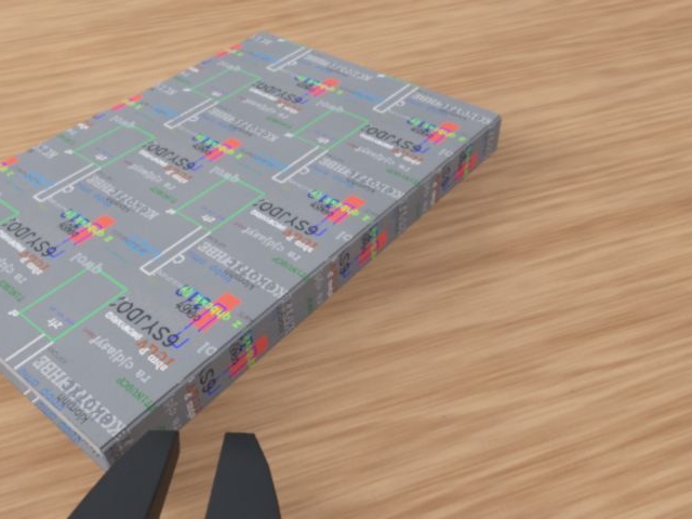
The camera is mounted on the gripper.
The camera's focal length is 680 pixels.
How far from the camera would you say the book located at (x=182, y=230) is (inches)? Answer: approx. 8.8 inches
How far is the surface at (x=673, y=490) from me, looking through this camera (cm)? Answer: approx. 17.2 centimetres
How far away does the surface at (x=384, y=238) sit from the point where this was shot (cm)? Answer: approx. 23.6 centimetres
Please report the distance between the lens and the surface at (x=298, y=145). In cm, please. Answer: approx. 25.9 centimetres
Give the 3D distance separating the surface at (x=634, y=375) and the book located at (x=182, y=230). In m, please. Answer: approx. 0.146 metres
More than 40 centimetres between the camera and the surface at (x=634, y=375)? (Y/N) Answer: N
